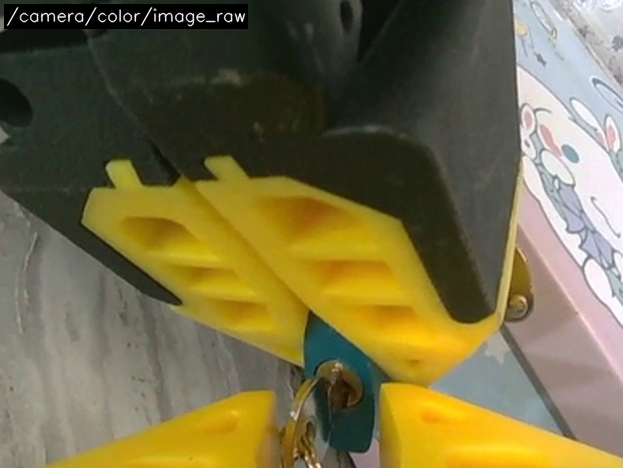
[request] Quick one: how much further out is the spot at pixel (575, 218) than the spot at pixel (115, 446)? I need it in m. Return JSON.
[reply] {"result_m": 0.066}
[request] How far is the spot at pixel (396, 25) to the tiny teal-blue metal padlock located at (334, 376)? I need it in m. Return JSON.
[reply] {"result_m": 0.053}
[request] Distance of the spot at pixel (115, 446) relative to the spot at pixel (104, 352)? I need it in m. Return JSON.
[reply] {"result_m": 0.070}
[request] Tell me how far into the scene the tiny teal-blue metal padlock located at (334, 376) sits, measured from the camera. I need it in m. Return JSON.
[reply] {"result_m": 0.095}
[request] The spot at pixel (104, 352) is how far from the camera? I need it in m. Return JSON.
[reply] {"result_m": 0.142}
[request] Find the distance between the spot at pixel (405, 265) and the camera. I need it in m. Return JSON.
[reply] {"result_m": 0.066}
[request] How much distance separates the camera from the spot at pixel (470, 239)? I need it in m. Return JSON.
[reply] {"result_m": 0.062}
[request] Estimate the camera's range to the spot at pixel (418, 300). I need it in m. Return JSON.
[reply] {"result_m": 0.073}
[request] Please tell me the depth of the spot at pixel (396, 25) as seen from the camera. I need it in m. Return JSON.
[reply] {"result_m": 0.064}
